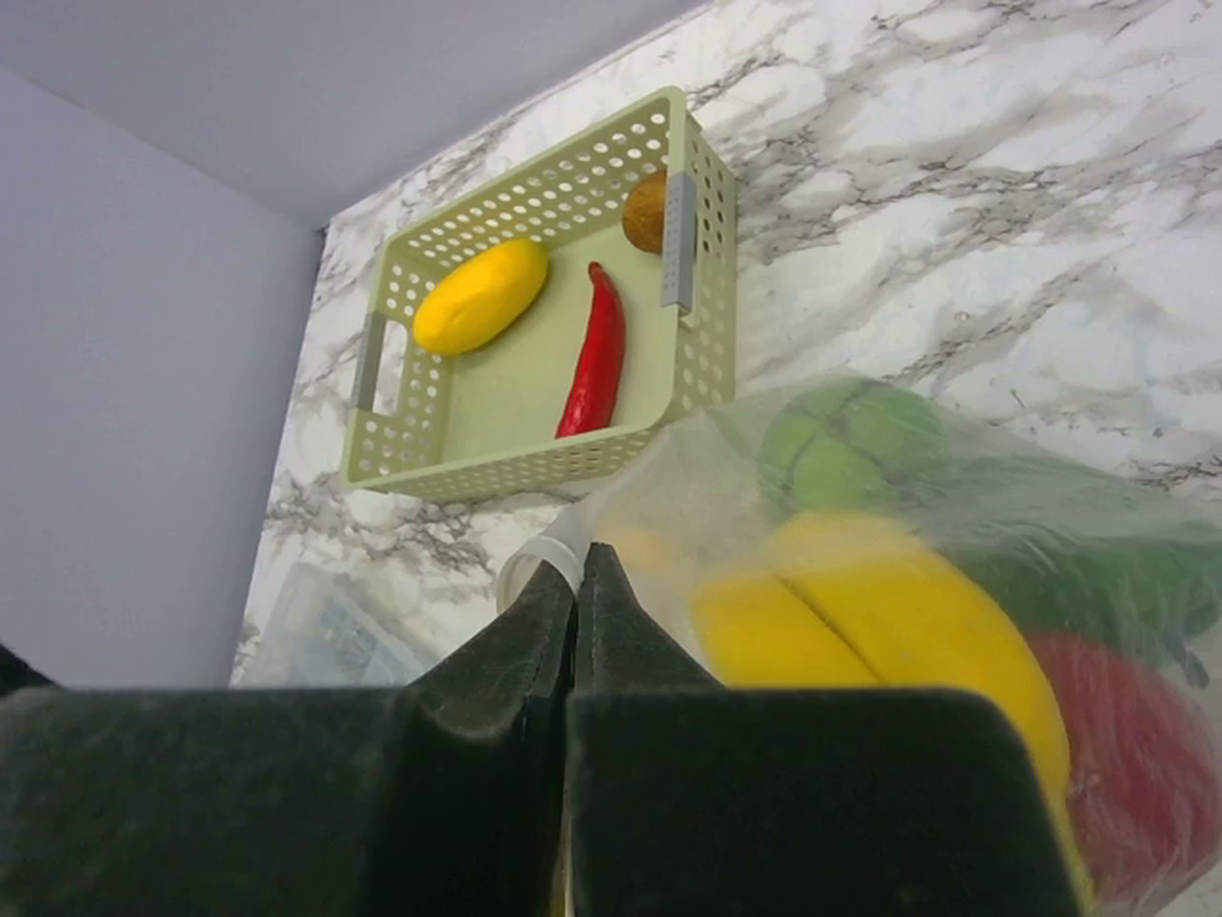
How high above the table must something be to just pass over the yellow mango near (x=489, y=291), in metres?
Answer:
Its top is 0.059m up.
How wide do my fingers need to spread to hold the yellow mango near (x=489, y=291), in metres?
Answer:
About 0.057m.
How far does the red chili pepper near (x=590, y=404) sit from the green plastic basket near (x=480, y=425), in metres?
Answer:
My estimate is 0.138m.
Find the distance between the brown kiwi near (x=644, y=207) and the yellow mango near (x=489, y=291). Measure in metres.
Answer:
About 0.139m apart.
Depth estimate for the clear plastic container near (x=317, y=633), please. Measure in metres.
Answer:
Somewhere near 0.591m.
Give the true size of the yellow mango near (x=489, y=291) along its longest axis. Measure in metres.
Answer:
It measures roughly 0.116m.
